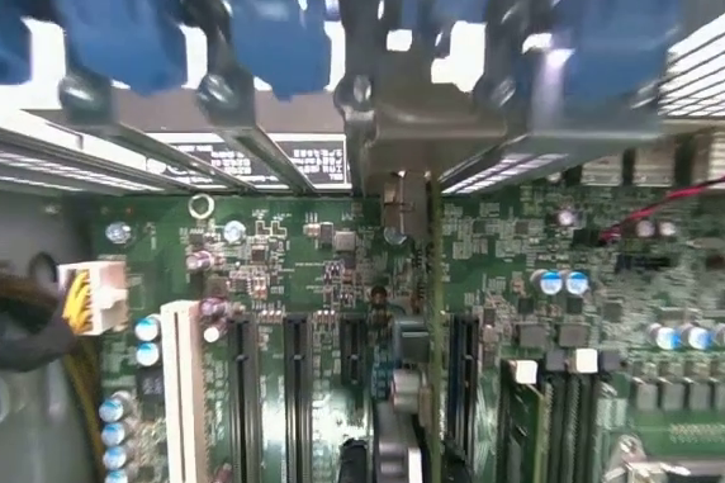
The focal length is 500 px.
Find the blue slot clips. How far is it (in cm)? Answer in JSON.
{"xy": [273, 39], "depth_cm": 6.0}
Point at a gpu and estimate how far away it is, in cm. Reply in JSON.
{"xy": [397, 482], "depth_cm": 11.2}
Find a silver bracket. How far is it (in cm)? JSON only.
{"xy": [406, 132], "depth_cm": 7.7}
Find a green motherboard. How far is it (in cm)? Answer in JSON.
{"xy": [309, 312], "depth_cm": 18.5}
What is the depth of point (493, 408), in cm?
19.2
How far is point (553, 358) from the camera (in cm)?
17.1
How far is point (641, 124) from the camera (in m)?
0.074
